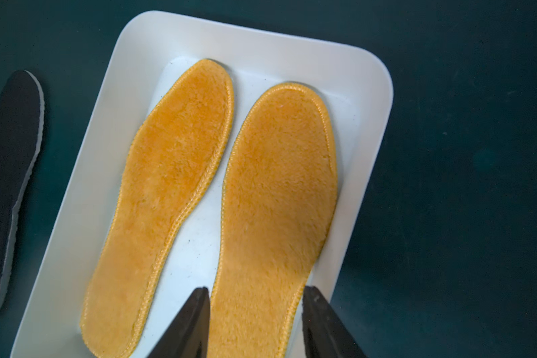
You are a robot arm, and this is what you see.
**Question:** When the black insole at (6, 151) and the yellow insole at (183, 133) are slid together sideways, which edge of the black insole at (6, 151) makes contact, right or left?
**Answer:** right

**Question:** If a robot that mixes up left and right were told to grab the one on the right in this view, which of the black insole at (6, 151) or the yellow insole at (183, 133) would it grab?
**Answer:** the black insole

